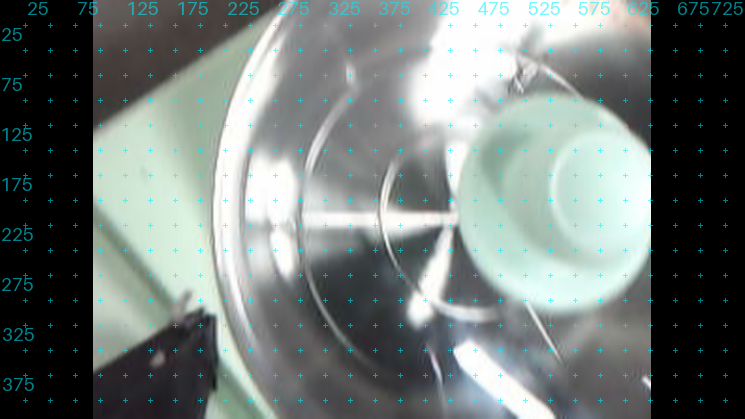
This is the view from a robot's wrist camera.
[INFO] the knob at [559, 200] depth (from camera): 17 centimetres
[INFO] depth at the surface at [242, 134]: 21 centimetres
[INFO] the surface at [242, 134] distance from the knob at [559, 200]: 8 centimetres
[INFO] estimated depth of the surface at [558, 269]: 18 centimetres
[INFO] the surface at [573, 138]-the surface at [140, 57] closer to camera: The surface at [573, 138]
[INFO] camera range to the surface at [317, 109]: 23 centimetres
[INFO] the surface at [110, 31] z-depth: 34 centimetres
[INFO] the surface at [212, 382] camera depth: 13 centimetres
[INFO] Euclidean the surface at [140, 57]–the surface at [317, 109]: 14 centimetres
